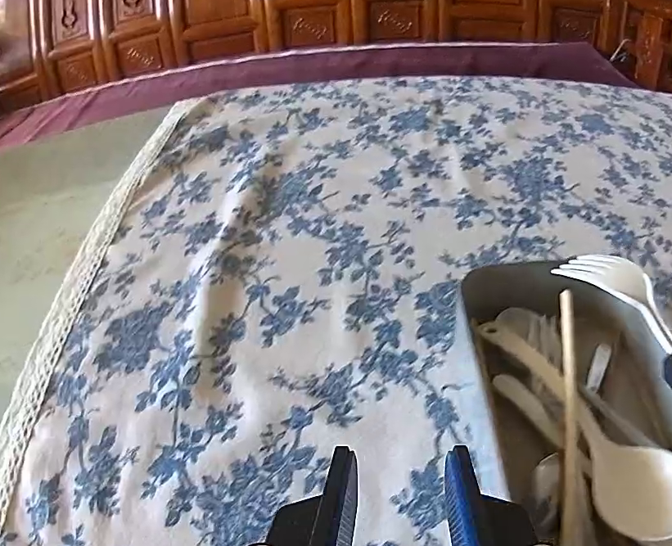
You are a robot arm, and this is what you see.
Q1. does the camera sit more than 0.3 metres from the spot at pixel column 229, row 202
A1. yes

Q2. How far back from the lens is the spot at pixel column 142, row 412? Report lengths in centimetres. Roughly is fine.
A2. 29

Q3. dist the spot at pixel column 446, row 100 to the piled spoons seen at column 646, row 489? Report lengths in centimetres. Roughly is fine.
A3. 52

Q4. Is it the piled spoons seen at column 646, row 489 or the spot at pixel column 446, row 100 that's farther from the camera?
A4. spot at pixel column 446, row 100

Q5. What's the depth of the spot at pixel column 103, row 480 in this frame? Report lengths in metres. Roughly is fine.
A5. 0.26

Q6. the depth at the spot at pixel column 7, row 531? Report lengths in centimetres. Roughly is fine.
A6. 24

